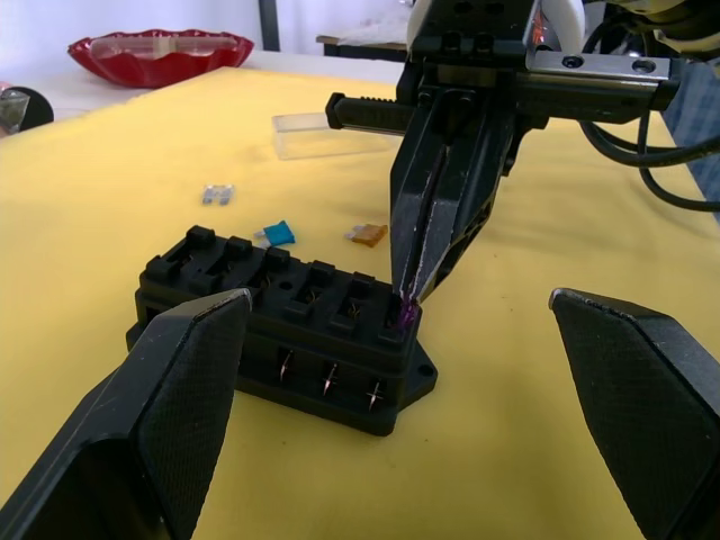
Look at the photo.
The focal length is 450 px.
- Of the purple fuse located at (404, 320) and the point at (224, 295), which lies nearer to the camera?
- The point at (224, 295).
